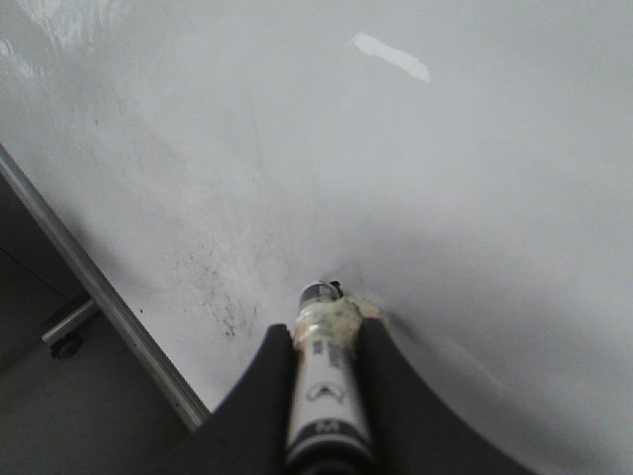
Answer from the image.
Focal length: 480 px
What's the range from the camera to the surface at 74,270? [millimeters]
348 millimeters.

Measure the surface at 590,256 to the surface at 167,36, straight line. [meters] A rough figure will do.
About 0.21 meters.

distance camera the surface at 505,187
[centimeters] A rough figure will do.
The depth is 15 centimeters.

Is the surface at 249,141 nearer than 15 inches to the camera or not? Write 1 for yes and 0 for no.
1

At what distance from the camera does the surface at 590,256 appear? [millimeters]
Maybe 142 millimeters.

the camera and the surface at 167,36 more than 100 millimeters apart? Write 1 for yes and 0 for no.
1

